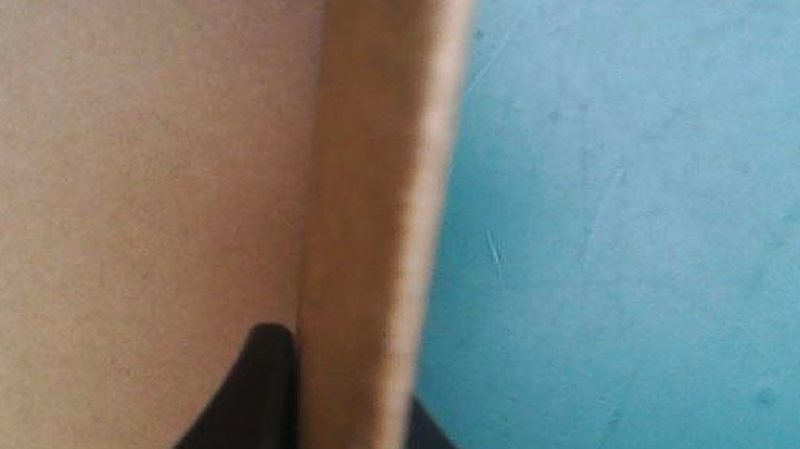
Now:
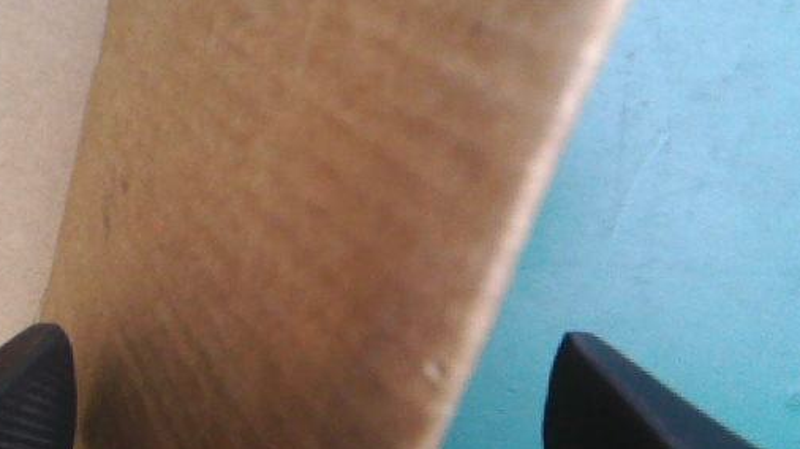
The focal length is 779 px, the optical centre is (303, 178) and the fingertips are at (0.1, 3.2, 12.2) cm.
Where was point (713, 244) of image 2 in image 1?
[673, 261]
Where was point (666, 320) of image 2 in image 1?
[640, 330]
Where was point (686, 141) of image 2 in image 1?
[639, 175]
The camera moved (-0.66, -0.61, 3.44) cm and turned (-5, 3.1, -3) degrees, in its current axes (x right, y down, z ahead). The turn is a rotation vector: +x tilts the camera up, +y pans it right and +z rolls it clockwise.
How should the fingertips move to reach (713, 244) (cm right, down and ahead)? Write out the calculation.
Same point in image 1: (673, 261)
Lens distortion: small
Corrected for the turn = (673, 261) rotated by (5, -3.1, 3) degrees = (618, 209)
Shift in x = 618 - 713 = -95 px
Pixels from centre = 618 - 303 = 315 px
Depth = (focal length * move right - pixels from centre * move ahead) / shift = (779 * (-0.66) - 315 * 3.44) / (-95) = (-514.14 - 1083.6) / (-95) = -1597.74 / (-95) = 16.8 cm
Right of the camera = (x - centre x) * depth / focal length = (713 - 303) * 16.8 / 779 = 8.8 cm
Down from the camera = (y - centre y) * depth / focal length = (244 - 178) * 16.8 / 779 = 1.4 cm
From the fingertips = (right, down, depth) - fingertips = (8.8, 1.4, 16.8) - (0.1, 3.2, 12.2) = (8.7, -1.8, 4.6) cm
Would closing now pinch that exact spot? no
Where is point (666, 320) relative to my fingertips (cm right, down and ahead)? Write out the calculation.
Same point in image 1: (640, 330)
Lens distortion: small
Corrected for the turn = (640, 330) rotated by (5, -3.1, 3) degrees = (581, 274)
Shift in x = 581 - 666 = -85 px
Pixels from centre = 581 - 303 = 278 px
Depth = (focal length * move right - pixels from centre * move ahead) / shift = (779 * (-0.66) - 278 * 3.44) / (-85) = (-514.14 - 956.32) / (-85) = -1470.46 / (-85) = 17.3 cm
Right of the camera = (x - centre x) * depth / focal length = (666 - 303) * 17.3 / 779 = 8.1 cm
Down from the camera = (y - centre y) * depth / focal length = (320 - 178) * 17.3 / 779 = 3.2 cm
From the fingertips = (right, down, depth) - fingertips = (8.1, 3.2, 17.3) - (0.1, 3.2, 12.2) = (8.0, 0.0, 5.1) cm
Would closing now pinch that exact spot? no
